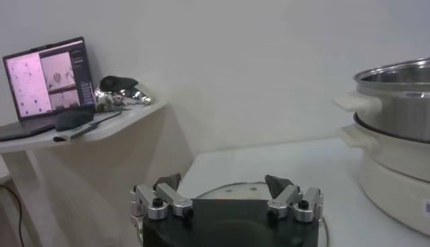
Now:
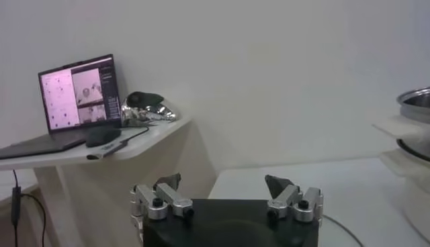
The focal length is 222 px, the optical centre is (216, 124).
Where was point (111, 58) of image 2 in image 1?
[82, 40]
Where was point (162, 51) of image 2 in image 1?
[135, 34]
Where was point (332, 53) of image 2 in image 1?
[302, 36]
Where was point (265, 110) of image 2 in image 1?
[239, 93]
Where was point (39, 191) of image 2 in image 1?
[12, 181]
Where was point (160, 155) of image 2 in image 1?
[138, 140]
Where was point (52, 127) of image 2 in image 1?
[22, 115]
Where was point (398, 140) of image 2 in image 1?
[355, 115]
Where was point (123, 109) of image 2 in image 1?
[96, 94]
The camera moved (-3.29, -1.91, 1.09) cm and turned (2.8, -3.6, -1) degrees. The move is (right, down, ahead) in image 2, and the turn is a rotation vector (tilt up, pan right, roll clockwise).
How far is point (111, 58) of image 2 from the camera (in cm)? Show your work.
Match in image 1: (82, 40)
Lens distortion: small
With the camera's turn undone = (82, 40) rotated by (-2.8, 3.6, 1) degrees = (104, 53)
Shift in x = 104 − 111 = -7 px, too small to triangulate
Depth by eye ≈ 74.4 cm
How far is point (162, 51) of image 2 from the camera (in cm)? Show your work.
Match in image 1: (135, 34)
Lens distortion: small
With the camera's turn undone = (135, 34) rotated by (-2.8, 3.6, 1) degrees = (153, 47)
Shift in x = 153 − 162 = -9 px, too small to triangulate
Depth by eye ≈ 72.8 cm
